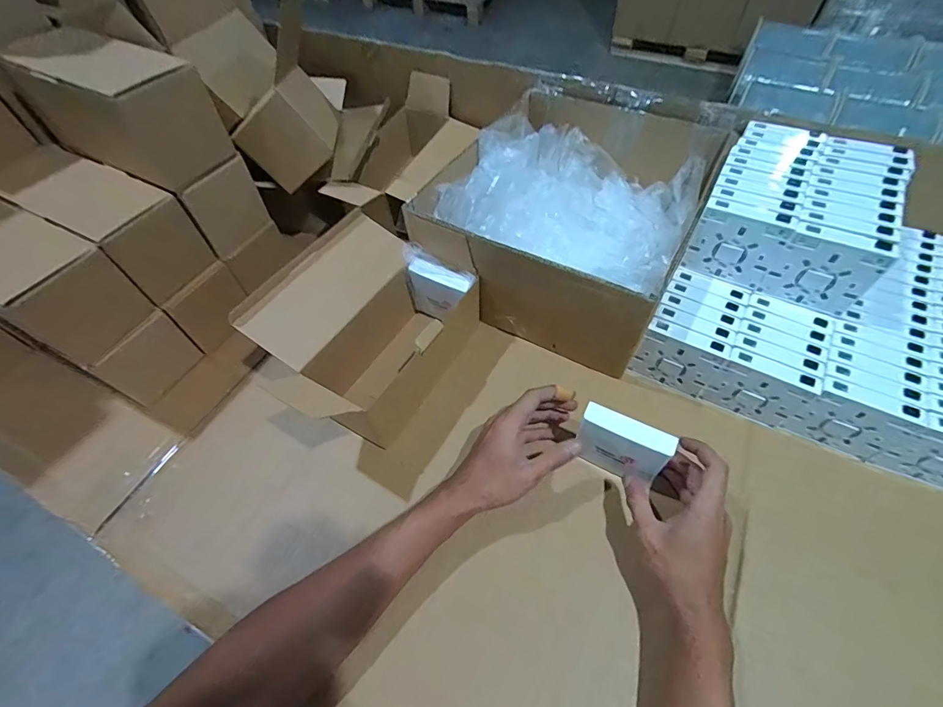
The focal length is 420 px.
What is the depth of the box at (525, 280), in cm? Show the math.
Opposite edges: (602, 102), (497, 329)
Physical size ~ 34.1 cm
Size in the image = sqrt((602 - 497)**2 + (329 - 102)**2) = 250 px
Distance = focal length * physical size / size in the image = 420 * 34.1 / 250 = 57.3 cm
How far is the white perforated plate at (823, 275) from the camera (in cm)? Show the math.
Opposite edges: (760, 235), (894, 259)
Physical size ~ 14.4 cm
Size in the image = sqrt((894 - 760)**2 + (259 - 235)**2) = 136 px
Distance = focal length * physical size / size in the image = 420 * 14.4 / 136 = 44.5 cm
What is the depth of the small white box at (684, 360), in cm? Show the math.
Opposite edges: (636, 350), (725, 384)
Physical size ~ 11.2 cm
Size in the image = sqrt((725 - 636)**2 + (384 - 350)**2) = 95 px
Distance = focal length * physical size / size in the image = 420 * 11.2 / 95 = 49.5 cm
